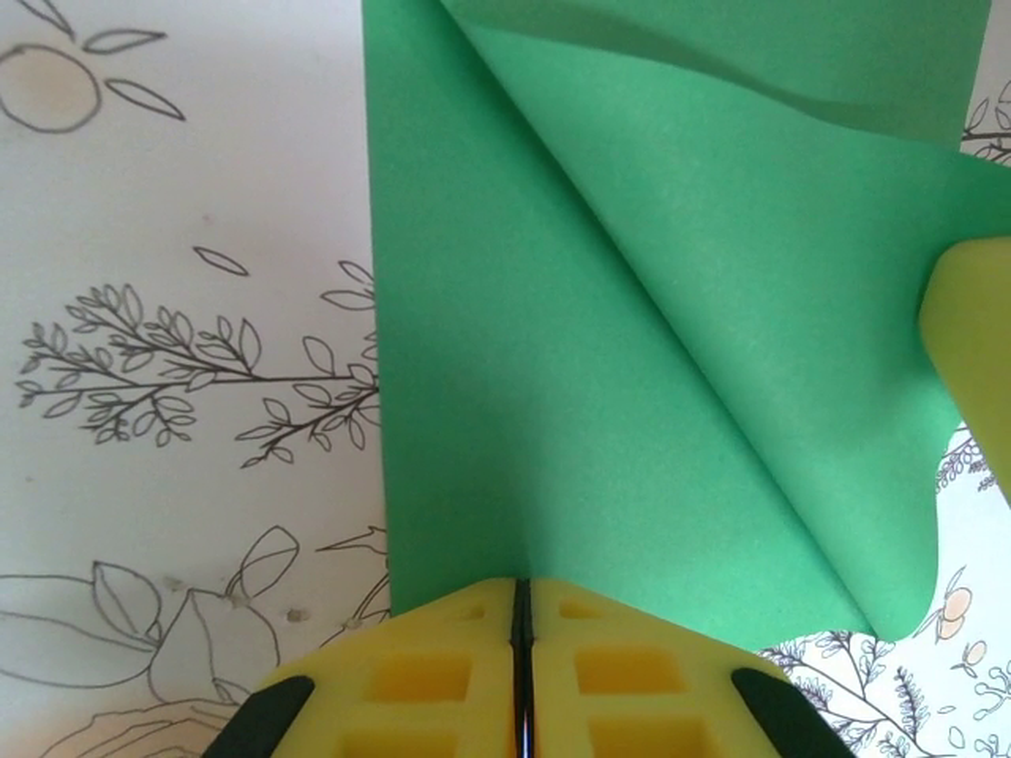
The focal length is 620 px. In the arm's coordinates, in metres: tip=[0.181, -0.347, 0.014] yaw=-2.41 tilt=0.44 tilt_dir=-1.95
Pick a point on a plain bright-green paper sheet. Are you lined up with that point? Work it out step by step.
Plain bright-green paper sheet: pixel (665, 398)
Where the gripper would land: (522, 605)
Offset right in the picture ≈ 0.022 m
Offset up in the picture ≈ 0.031 m
Picture right, in the arm's axes = (cos(yaw), sin(yaw)) = (cos(-2.41), sin(-2.41)) = (-0.744, -0.668)
Picture up, in the arm's axes = (-sin(yaw), cos(yaw)) = (0.668, -0.744)
Move = offset right * picture right + offset up * picture up = 0.022 * (-0.744, -0.668) + 0.031 * (0.668, -0.744) = (0.004, -0.038) m
Target = tip + move = (0.181, -0.347) + (0.004, -0.038) = (0.185, -0.385) m
Distance to move = sqrt(0.004^2 + (-0.038)^2) = 0.038 m
Lined up (within 0.02 m)? 0.038 >= 0.02, so no
